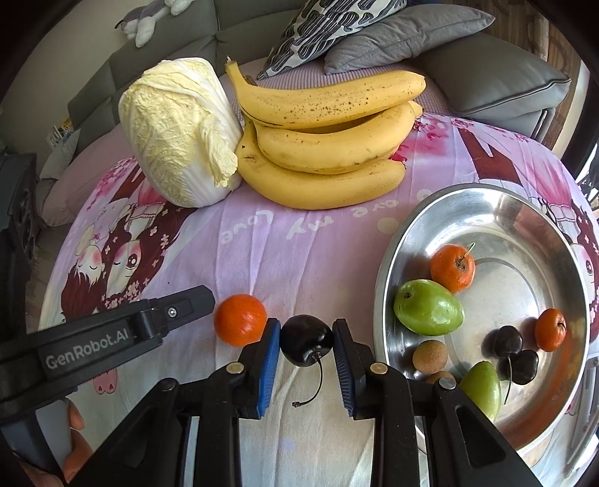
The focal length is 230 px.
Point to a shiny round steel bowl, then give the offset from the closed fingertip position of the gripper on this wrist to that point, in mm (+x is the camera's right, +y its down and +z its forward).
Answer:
(378, 296), offset (45, -17, 7)

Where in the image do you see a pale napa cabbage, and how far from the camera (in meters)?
(176, 131), 0.132 meters

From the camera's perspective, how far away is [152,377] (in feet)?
0.541

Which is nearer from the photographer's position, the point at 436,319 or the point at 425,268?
the point at 436,319

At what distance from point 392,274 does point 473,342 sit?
3.53 inches

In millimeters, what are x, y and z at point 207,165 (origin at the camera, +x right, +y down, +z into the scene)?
(-83, -85, 173)

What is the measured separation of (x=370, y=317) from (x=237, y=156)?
7.16 inches

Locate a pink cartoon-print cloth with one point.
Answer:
(281, 255)

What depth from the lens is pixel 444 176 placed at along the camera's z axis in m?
0.201

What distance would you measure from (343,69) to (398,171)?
0.325 m

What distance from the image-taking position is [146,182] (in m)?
0.303

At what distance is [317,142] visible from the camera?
0.169 meters

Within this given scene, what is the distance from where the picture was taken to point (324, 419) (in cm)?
13.3

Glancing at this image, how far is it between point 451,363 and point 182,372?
0.218m

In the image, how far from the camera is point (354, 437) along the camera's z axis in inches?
4.82

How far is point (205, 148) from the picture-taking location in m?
0.145

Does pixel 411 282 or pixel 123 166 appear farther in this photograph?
pixel 123 166

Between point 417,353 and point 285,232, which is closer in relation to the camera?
point 417,353

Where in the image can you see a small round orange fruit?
[240,318]

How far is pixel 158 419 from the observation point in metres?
0.048

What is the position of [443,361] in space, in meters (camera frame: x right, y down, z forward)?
(0.091, 0.063, 0.119)
